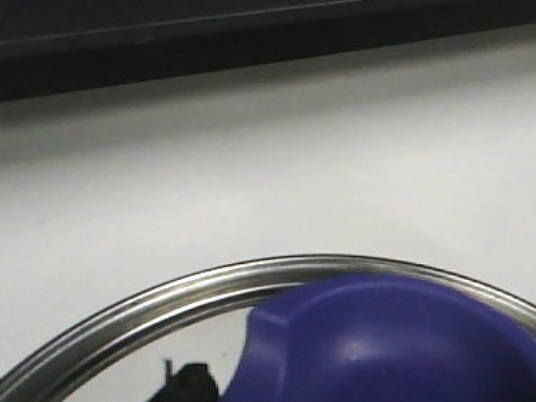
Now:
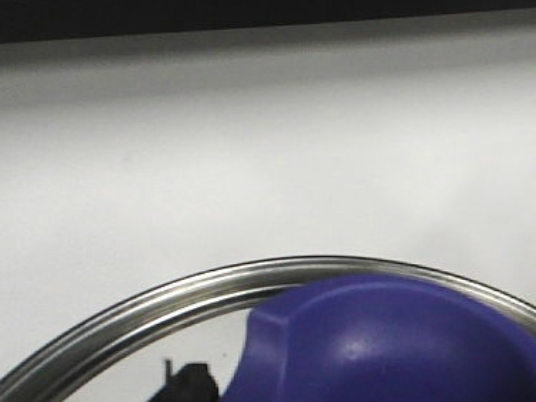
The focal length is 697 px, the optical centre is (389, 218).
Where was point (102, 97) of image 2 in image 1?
[6, 161]
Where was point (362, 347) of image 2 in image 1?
moved
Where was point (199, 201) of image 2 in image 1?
[120, 255]
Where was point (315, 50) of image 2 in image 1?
[224, 96]
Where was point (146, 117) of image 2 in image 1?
[55, 177]
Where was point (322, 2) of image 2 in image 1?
[207, 51]
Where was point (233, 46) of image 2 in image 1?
[137, 99]
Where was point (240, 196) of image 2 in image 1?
[163, 247]
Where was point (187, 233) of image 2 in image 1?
[112, 289]
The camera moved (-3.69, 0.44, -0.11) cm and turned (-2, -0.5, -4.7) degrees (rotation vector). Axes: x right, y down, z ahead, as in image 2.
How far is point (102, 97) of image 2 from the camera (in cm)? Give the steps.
Match in image 1: (6, 161)
Lens distortion: small
With the camera's turn undone = (6, 161) rotated by (2, 0.5, 4.7) degrees = (19, 106)
Parallax in x = 19 - 102 = -83 px
Pixels from centre = 19 - 389 = -370 px
Depth = (focal length * move right - pixels from centre * move ahead) / parallax = (697 * (-3.69) - (-370) * (-0.11)) / (-83) = (-2571.93 - 40.7) / (-83) = -2612.63 / (-83) = 31.5 cm
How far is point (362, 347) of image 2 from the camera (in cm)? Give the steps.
Match in image 1: it moved, so can't triangulate
Depth ≈ 11.7 cm
